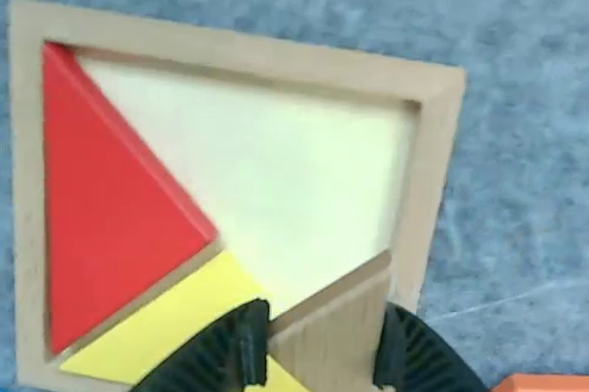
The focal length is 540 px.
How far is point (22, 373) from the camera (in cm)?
17.1
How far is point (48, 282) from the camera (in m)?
0.16
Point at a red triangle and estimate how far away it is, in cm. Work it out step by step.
Location: (110, 205)
Endpoints: (45, 199), (188, 196)
Span in the image = sqrt((188 - 45)^2 + (199 - 196)^2) = 143 px
Real span: about 4.1 cm
Depth = focal length * real span / span in the image = 540 * 4.1 / 143 = 15.5 cm
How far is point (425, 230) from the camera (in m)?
0.15
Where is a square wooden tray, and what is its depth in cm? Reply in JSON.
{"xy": [229, 50], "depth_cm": 14.0}
